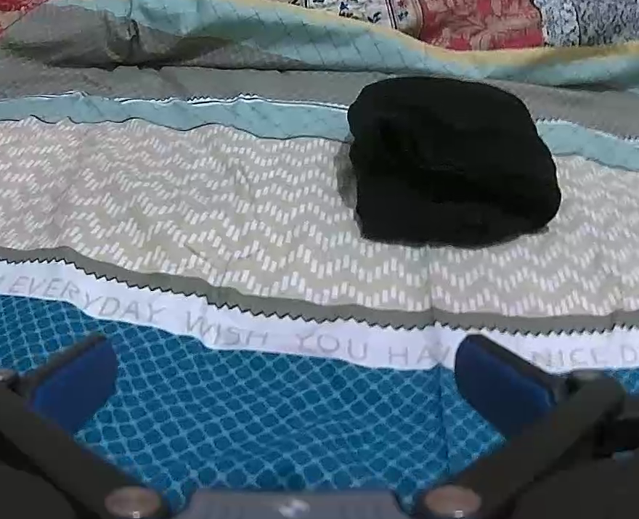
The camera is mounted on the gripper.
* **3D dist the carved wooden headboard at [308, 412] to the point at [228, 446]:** Can't see any carved wooden headboard.
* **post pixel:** Post not found.
* **patterned bedspread in frame:** Yep.
